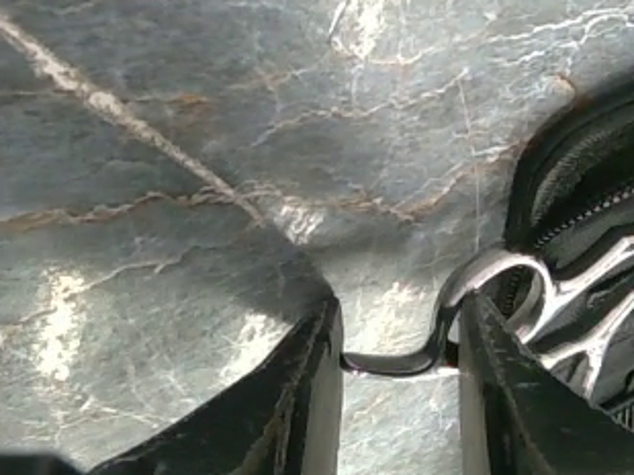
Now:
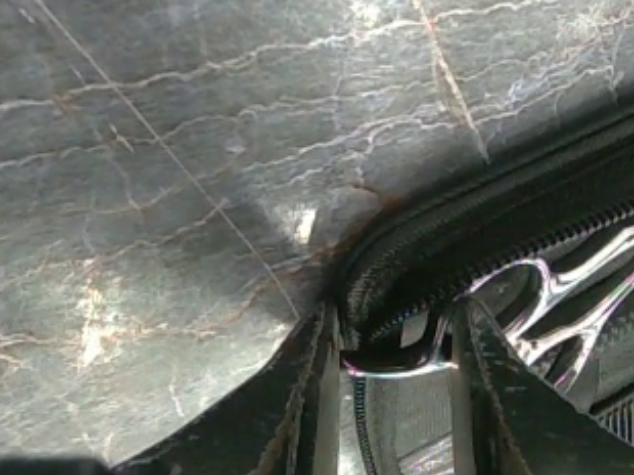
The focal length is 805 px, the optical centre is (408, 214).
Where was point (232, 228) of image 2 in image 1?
[461, 102]
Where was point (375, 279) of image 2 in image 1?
[565, 171]
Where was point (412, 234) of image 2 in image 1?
[603, 130]
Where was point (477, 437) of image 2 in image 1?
on the gripper
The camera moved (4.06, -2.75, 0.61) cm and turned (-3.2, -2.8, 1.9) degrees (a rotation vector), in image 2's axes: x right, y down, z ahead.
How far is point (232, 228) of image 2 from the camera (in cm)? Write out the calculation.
In image 1: (461, 102)
Lens distortion: small
With the camera's turn undone = (461, 102) rotated by (3.2, 2.8, -1.9) degrees = (497, 53)
Disparity in x = 497 − 232 = 265 px
Pixels from centre = 497 − 408 = 89 px
Depth = (focal length × move right − pixels from centre × move ahead) / disparity = (805 × 4.06 − 89 × 0.61) / 265 = (3268.3 − 54.29) / 265 = 3214.01 / 265 = 12.1 cm
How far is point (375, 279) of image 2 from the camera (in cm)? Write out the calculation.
In image 1: (565, 171)
Lens distortion: small
With the camera's turn undone = (565, 171) rotated by (3.2, 2.8, -1.9) degrees = (605, 119)
Disparity in x = 605 − 375 = 230 px
Pixels from centre = 605 − 408 = 197 px
Depth = (focal length × move right − pixels from centre × move ahead) / disparity = (805 × 4.06 − 197 × 0.61) / 230 = (3268.3 − 120.17) / 230 = 3148.13 / 230 = 13.7 cm
